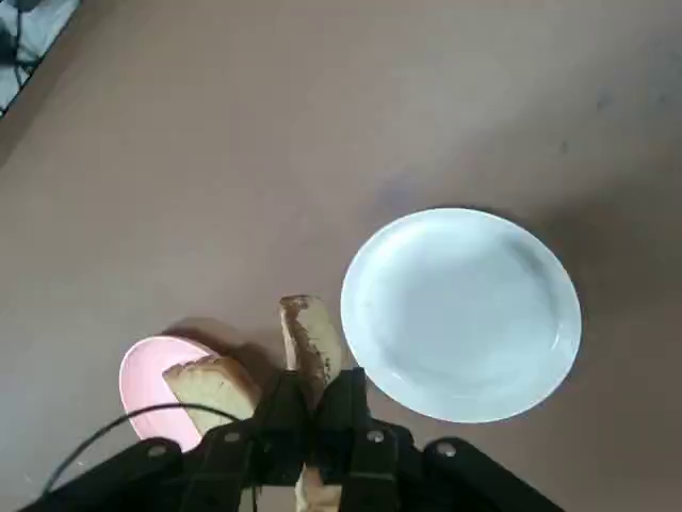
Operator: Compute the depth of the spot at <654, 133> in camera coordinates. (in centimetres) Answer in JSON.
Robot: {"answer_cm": 26.1}
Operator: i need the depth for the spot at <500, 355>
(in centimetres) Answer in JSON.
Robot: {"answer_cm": 33.5}
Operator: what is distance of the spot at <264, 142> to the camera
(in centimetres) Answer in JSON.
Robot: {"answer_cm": 36.0}
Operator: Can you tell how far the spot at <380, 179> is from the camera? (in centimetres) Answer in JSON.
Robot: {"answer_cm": 33.3}
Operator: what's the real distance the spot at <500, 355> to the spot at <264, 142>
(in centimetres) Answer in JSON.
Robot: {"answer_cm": 26.8}
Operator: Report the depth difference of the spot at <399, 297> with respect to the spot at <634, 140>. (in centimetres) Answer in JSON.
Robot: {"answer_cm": 8.8}
